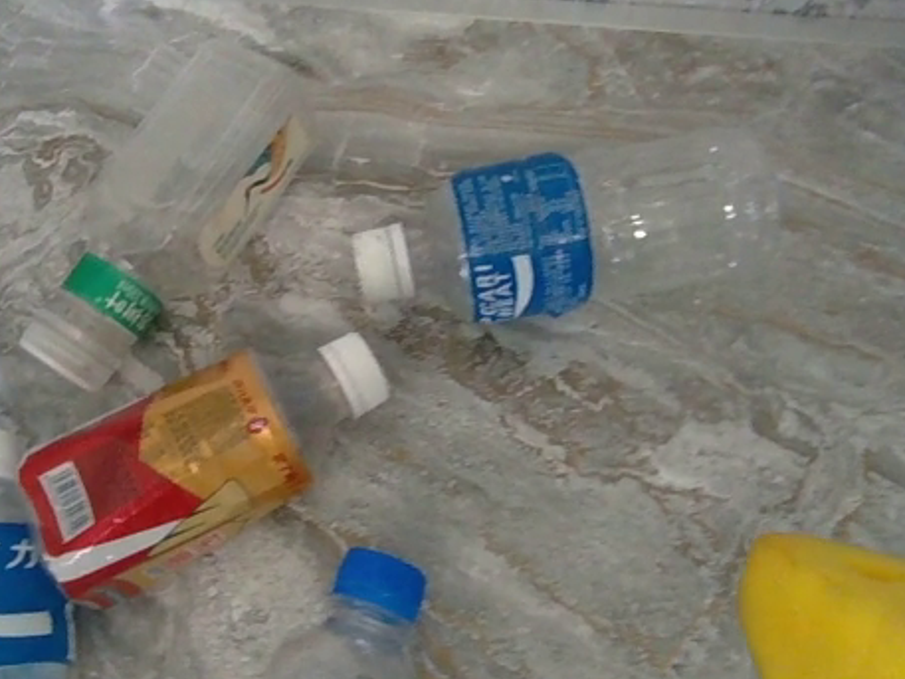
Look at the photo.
The estimated width of the red-orange labelled bottle near [163, 474] is 5.6 centimetres.
The estimated length of the red-orange labelled bottle near [163, 474] is 13.0 centimetres.
The picture puts the blue-capped bottle near [361, 642] at a depth of 24.4 centimetres.
